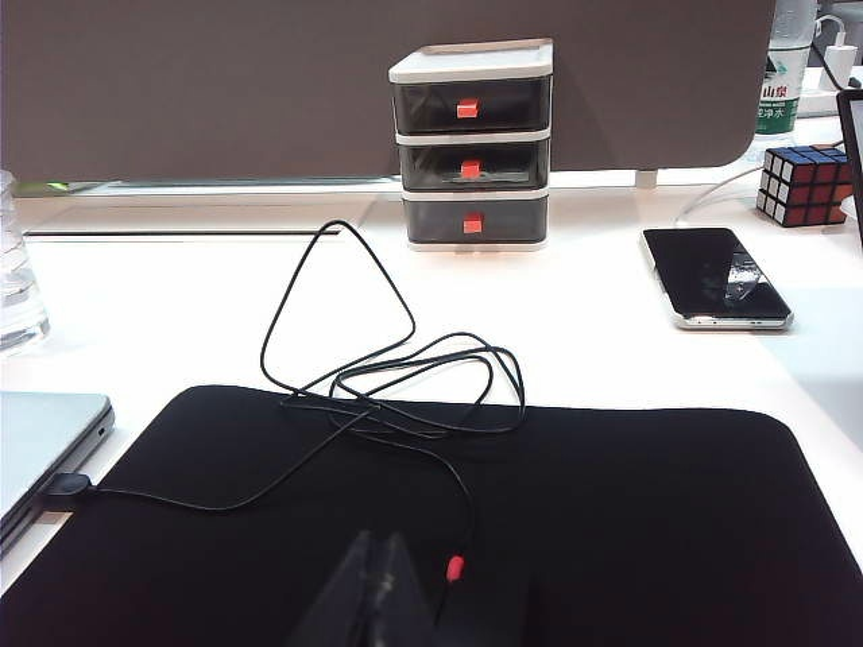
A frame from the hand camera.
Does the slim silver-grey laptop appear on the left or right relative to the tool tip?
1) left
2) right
1
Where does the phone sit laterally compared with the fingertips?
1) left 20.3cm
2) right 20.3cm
2
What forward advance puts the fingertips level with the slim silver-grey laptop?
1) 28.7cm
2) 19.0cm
2
